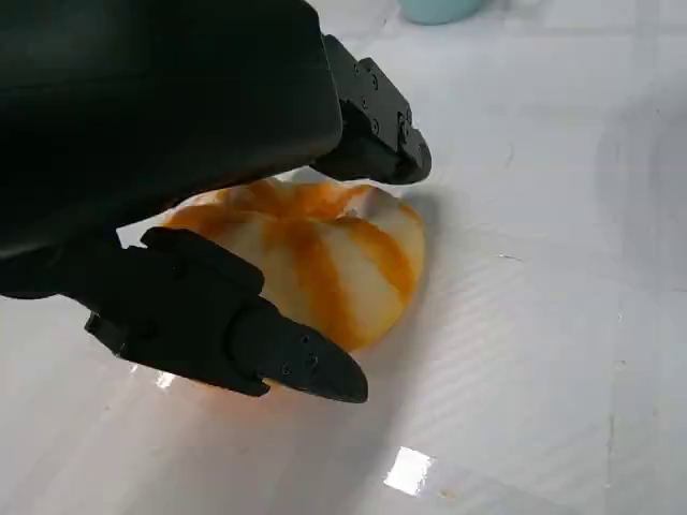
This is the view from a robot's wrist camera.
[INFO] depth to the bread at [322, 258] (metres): 0.13
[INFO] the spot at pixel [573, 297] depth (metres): 0.15
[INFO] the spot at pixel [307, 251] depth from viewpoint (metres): 0.13
